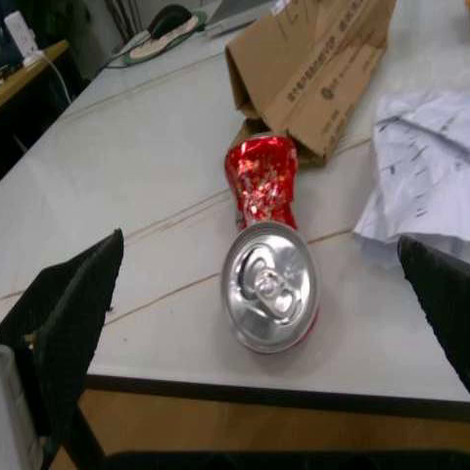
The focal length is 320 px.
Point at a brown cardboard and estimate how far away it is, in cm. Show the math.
Location: (302, 64)
Edge pixels: (248, 27), (365, 87)
Span in the image = sqrt((365 - 248)**2 + (87 - 27)**2) = 131 px
True span ~ 12.1 cm
Distance = focal length * true span / span in the image = 320 * 12.1 / 131 = 29.6 cm
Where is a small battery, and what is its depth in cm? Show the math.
Location: (269, 284)
Edge pixels: (221, 287), (318, 287)
Span in the image = 318 - 221 = 97 px
True span ~ 5.3 cm
Distance = focal length * true span / span in the image = 320 * 5.3 / 97 = 17.5 cm
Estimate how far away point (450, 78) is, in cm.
28.2
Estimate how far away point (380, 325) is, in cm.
17.2
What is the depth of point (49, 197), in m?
0.42
